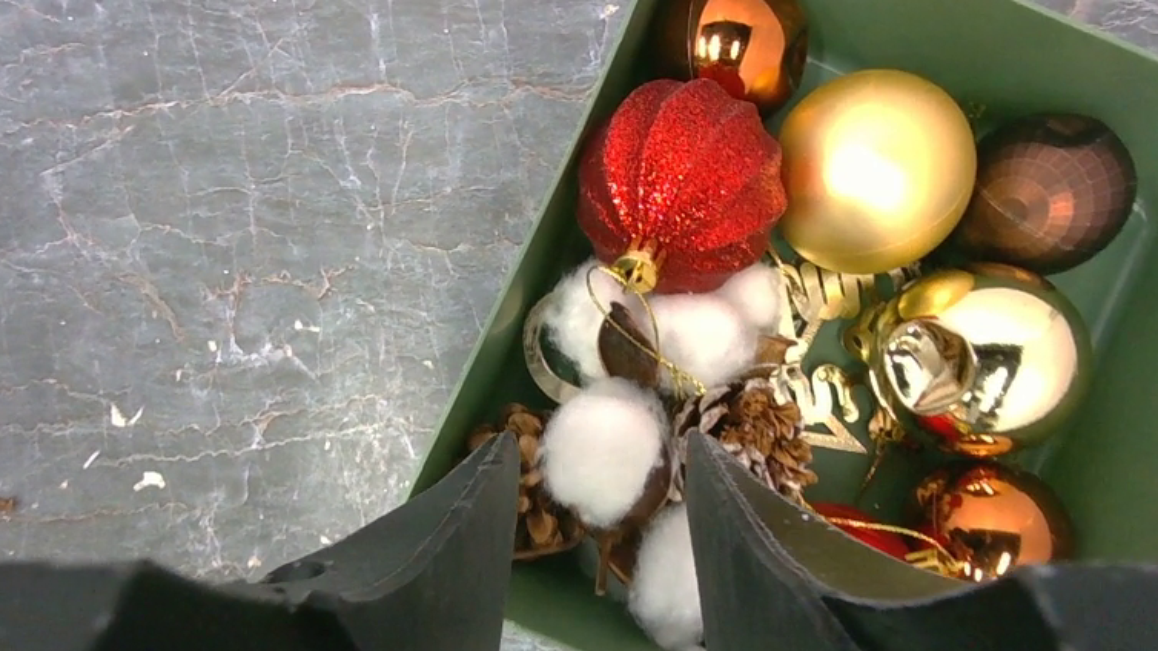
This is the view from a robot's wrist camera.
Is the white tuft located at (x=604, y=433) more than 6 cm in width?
no
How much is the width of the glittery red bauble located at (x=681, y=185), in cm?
5.0
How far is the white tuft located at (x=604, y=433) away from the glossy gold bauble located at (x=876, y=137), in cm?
10.6
